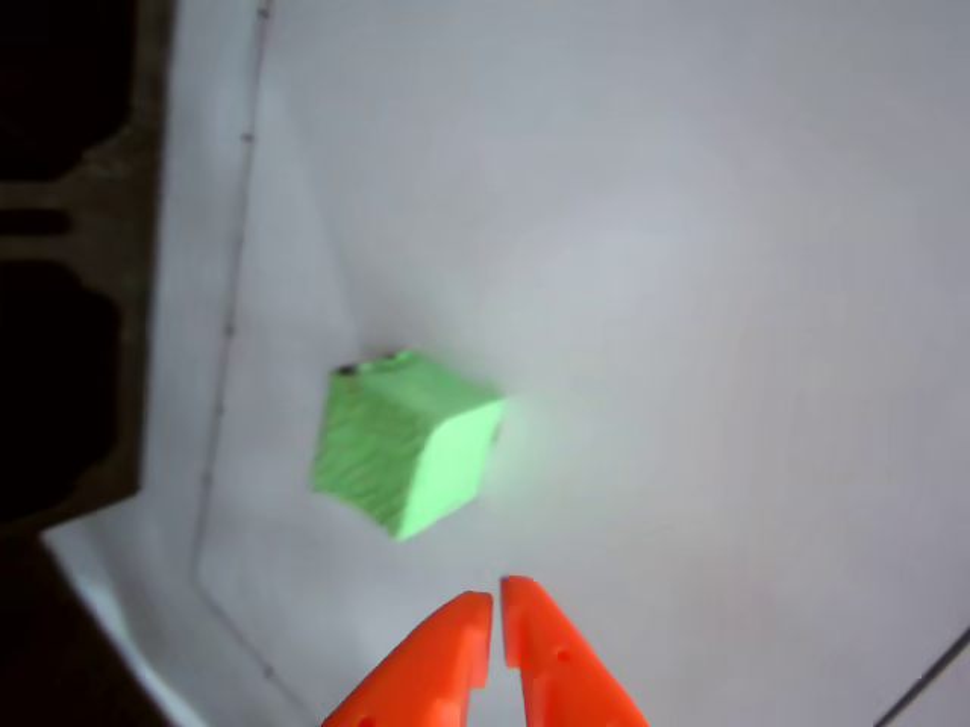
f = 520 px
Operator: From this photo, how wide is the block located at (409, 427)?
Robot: About 44mm
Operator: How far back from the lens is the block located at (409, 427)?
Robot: About 115mm
